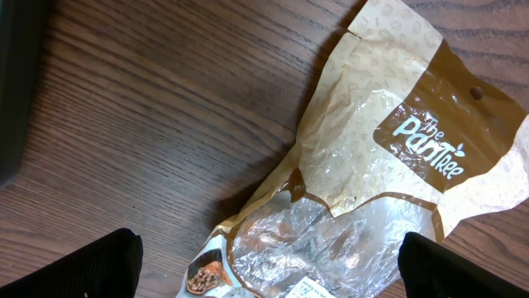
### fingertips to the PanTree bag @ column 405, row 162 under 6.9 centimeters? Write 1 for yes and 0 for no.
0

